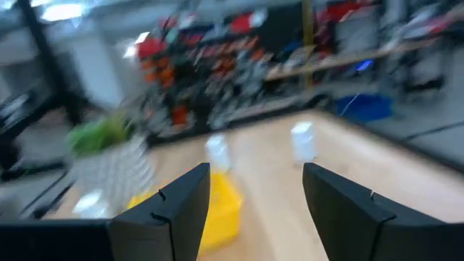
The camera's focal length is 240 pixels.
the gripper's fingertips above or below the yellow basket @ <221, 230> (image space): above
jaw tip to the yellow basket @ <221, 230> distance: 22.5cm
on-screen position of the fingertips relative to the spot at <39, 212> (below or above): above
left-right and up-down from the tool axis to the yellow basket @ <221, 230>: left 2.6cm; down 17.1cm
